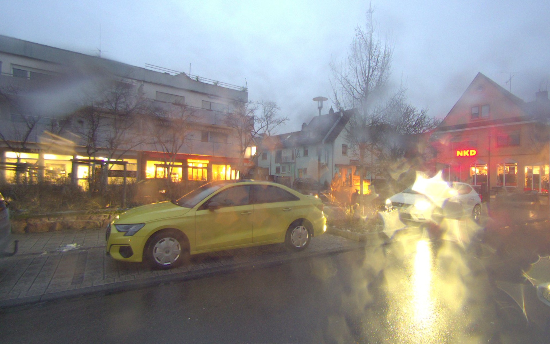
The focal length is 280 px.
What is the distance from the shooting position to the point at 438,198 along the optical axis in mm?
9274

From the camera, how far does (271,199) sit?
569 centimetres

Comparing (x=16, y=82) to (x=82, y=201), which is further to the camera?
(x=16, y=82)

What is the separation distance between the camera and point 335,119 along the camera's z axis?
361 inches

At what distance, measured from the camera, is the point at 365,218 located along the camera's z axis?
29.5 ft

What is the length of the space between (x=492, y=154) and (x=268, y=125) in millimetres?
30362

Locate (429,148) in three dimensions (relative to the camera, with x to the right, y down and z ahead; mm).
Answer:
(9986, -1602, 18449)

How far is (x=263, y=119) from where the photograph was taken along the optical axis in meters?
10.7

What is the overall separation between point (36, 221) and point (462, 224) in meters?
12.5

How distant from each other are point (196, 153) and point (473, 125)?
98.4 ft

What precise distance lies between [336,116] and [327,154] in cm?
2858

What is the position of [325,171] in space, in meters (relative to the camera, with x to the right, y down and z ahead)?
(6.41, -0.36, 37.60)

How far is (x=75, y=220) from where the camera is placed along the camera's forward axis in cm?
757

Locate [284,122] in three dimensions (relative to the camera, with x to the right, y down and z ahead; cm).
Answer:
(30, -203, 1153)

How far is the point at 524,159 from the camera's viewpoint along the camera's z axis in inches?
1118

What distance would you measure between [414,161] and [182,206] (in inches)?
661

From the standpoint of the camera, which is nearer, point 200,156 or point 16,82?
point 16,82

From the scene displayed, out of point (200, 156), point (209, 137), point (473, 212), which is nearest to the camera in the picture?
point (473, 212)

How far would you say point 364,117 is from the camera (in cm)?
808

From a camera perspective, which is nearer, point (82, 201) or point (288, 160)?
point (82, 201)

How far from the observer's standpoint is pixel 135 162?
2349 centimetres

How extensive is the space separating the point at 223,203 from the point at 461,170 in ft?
117

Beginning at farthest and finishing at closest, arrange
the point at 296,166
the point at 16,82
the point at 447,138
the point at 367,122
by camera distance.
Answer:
the point at 296,166 → the point at 447,138 → the point at 16,82 → the point at 367,122
